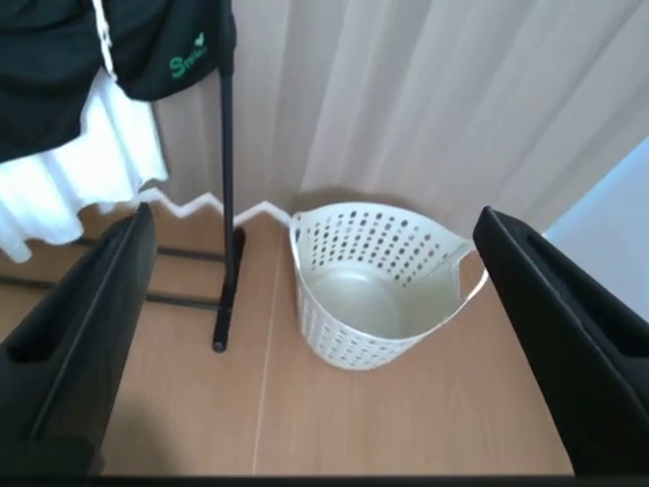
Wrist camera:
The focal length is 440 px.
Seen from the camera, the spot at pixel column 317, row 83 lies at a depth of 1019 mm.
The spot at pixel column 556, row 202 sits 1342 mm from the camera.
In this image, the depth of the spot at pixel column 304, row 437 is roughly 1071 mm.
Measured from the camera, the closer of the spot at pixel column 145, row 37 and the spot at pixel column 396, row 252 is the spot at pixel column 145, row 37.
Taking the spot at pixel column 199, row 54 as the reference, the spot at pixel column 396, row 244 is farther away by 448 mm.
